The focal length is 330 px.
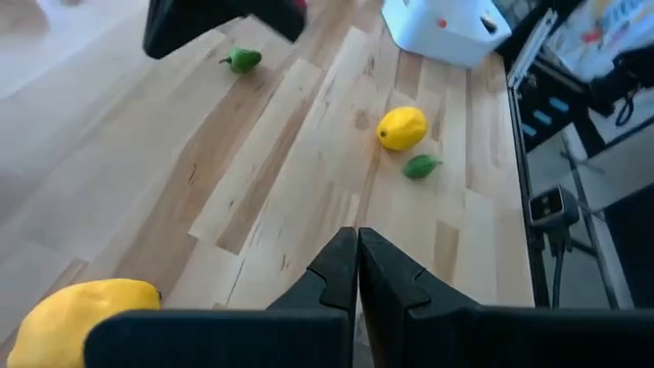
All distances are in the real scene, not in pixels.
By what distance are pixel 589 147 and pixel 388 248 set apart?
9.477 feet

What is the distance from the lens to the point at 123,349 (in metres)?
0.034

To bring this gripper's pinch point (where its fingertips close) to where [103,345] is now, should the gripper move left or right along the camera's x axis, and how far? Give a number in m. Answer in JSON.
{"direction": "left", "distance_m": 0.033}

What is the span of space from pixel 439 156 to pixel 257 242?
27.4 cm

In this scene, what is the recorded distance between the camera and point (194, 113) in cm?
32.5

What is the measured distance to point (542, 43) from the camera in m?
0.628

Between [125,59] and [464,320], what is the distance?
1.276 ft

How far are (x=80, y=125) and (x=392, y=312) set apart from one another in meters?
0.315

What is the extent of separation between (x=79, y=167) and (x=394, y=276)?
28.4cm

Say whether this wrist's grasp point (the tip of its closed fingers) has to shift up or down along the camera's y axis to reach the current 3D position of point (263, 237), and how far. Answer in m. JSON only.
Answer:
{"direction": "down", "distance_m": 0.025}

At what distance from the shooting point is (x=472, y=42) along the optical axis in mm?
541

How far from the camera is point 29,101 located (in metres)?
0.269

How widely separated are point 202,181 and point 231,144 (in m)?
0.051

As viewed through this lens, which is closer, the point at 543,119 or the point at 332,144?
the point at 332,144

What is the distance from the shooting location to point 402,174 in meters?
0.392

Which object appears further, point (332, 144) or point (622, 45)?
point (622, 45)

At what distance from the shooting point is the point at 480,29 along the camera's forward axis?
0.598m

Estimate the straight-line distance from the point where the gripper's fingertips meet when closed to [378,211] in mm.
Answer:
243

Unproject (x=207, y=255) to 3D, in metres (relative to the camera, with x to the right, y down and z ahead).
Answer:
(-0.096, 0.054, 0.261)

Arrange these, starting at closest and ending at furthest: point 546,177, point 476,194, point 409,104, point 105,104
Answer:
point 105,104, point 476,194, point 409,104, point 546,177

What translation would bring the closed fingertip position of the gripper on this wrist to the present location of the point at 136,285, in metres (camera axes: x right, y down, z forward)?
(-0.128, 0.042, 0.092)

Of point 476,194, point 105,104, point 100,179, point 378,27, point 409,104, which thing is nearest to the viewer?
point 100,179

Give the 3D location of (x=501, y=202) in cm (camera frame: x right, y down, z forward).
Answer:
(22.7, 2.1, 43.5)

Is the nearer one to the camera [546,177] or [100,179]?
[100,179]

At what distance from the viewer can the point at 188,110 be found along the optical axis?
325mm

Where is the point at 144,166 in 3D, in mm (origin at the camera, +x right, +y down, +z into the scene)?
(-156, -18, 278)

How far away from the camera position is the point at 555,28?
0.633 m
